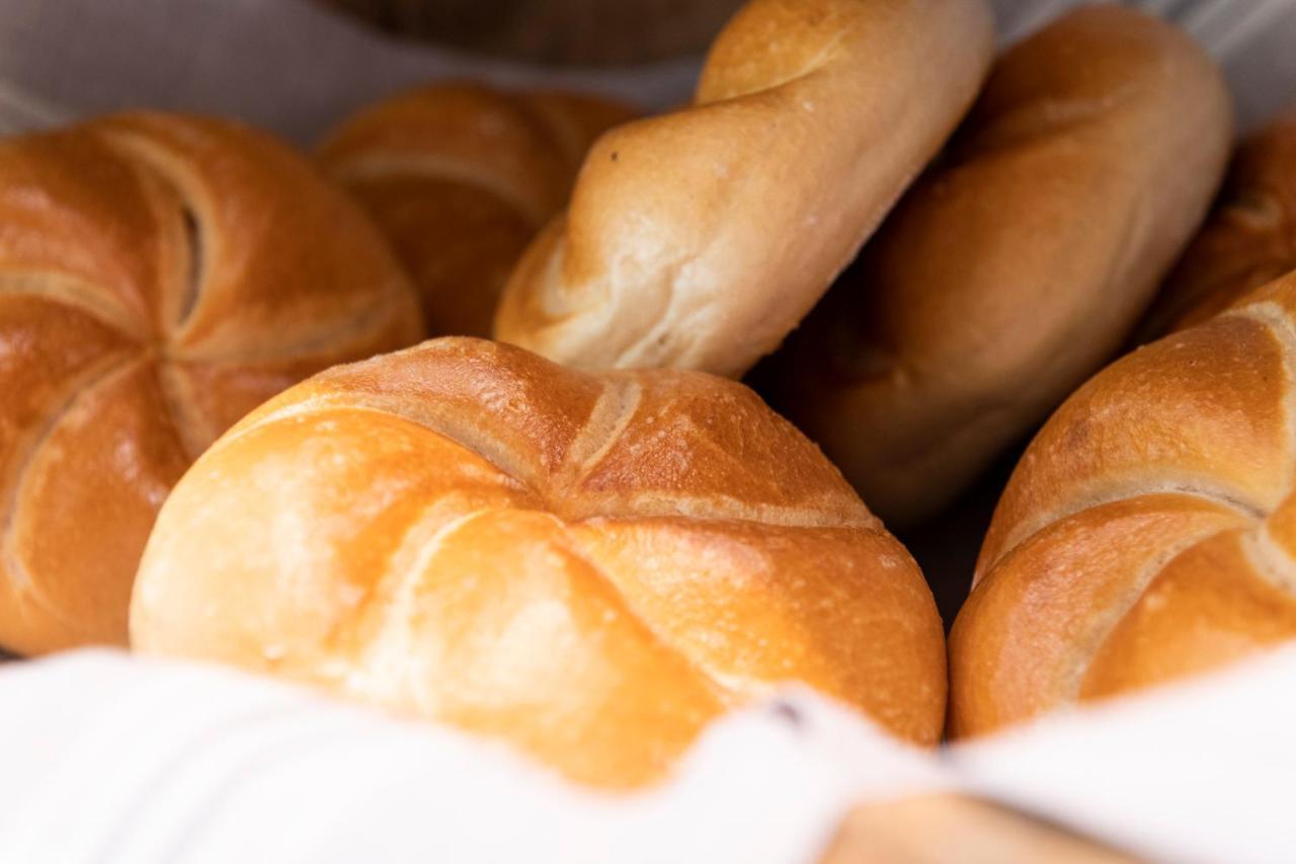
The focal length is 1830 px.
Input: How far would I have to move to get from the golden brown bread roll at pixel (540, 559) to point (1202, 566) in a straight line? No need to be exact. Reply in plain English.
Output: approx 3 inches
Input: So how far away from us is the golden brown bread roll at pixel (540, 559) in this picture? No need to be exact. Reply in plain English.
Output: Estimated at 9 inches.
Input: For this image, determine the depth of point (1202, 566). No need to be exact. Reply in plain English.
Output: Roughly 9 inches from the viewpoint.
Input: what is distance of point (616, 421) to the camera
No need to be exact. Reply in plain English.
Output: Depth: 10 inches.
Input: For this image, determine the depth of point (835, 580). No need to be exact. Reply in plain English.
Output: About 9 inches.
